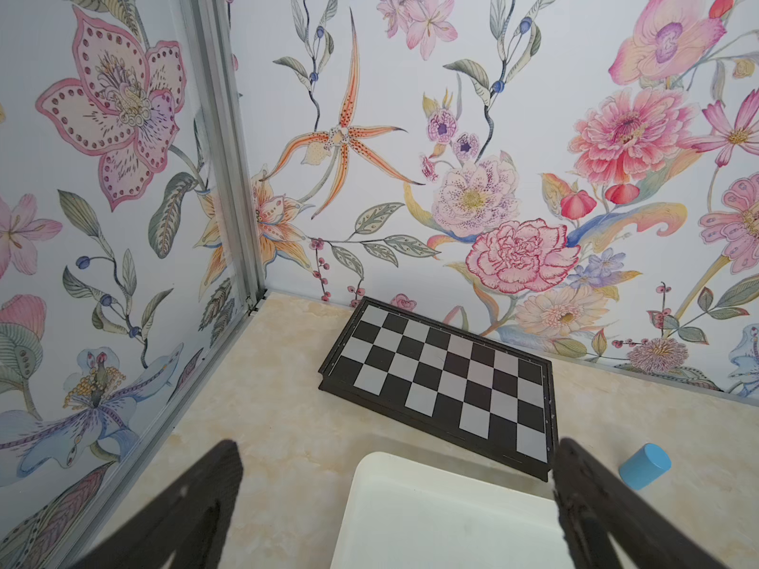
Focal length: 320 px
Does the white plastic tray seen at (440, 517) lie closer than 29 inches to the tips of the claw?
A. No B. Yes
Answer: B
